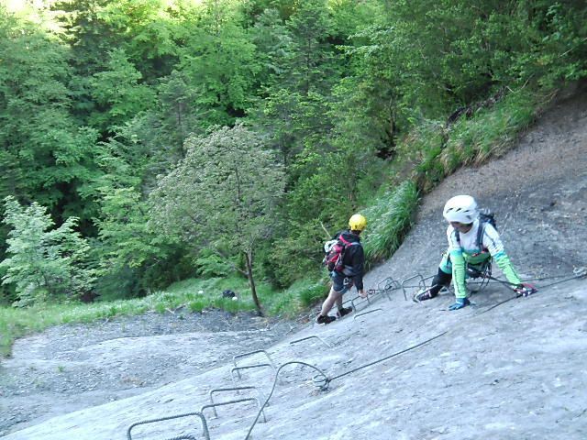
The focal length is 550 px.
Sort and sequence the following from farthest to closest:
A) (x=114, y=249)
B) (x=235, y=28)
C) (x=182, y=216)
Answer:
1. (x=235, y=28)
2. (x=114, y=249)
3. (x=182, y=216)

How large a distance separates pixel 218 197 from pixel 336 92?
6163 mm

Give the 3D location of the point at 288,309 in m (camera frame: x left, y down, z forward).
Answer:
(0.14, 2.45, 14.95)

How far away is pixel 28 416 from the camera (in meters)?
8.56

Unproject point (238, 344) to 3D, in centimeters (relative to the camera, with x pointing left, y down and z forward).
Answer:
(127, 284, 1248)

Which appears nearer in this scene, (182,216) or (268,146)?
(182,216)

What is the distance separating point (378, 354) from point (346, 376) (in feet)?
2.00

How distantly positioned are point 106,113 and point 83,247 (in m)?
12.8

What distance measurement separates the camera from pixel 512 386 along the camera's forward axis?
336cm

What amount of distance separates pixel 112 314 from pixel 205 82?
20903 millimetres

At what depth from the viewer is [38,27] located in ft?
105

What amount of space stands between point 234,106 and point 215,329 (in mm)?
21530

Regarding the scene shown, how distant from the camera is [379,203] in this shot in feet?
45.0

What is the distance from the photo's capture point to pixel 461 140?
1148 centimetres

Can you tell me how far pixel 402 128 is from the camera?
1636 cm

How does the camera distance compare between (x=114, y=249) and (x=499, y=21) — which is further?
(x=114, y=249)

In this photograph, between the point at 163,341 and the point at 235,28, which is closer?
the point at 163,341

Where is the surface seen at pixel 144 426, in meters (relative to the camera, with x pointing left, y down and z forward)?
(1.52, 2.10, 5.54)

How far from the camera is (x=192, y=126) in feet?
91.6

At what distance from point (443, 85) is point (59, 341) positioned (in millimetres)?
11490

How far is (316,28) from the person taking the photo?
95.8 feet

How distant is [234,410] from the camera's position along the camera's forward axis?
520cm

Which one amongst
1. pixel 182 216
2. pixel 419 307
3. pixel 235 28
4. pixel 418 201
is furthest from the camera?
pixel 235 28
